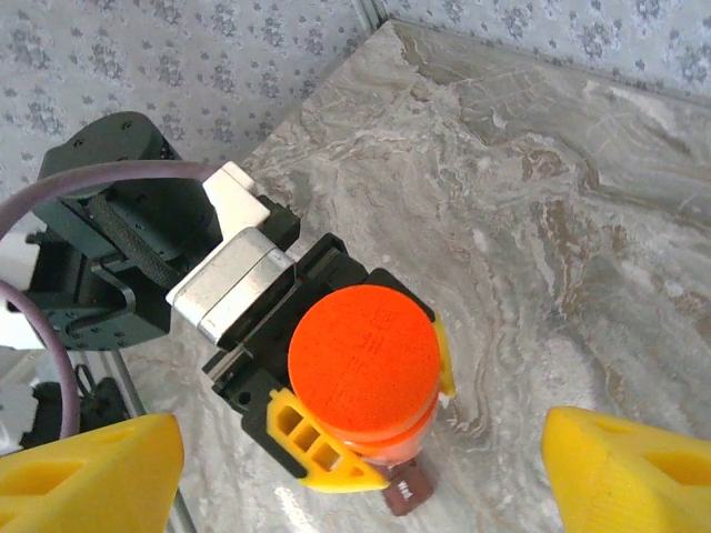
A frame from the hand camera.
[request] What is the depth value of the spot at 588,121? In centimetres, please. A rough figure will do. Just the number.
[reply] 51
[request] Can you estimate how far the spot at 104,335 is from the spot at 24,255? In centimetres, please. A rough figure will do. Just the number.
[reply] 7
[request] Guess how far the spot at 521,347 is from the lens. In centimetres, please. A rough figure will do. Just the number.
[reply] 42
[request] Please verify whether the lens is less than 90 centimetres from the spot at 101,374. Return a boolean.
[reply] True
[request] Which one is more in the foreground, the spot at 104,335 or the spot at 443,240?
[reply] spot at 104,335
[request] Between the spot at 443,240 and the spot at 101,374, what's the distance? In centimetres, please. A rough figure will do. Just the number.
[reply] 54
[request] In this photo, does the spot at 592,99 lie less than 100 centimetres from the point the shot was taken from? Return a boolean.
[reply] True
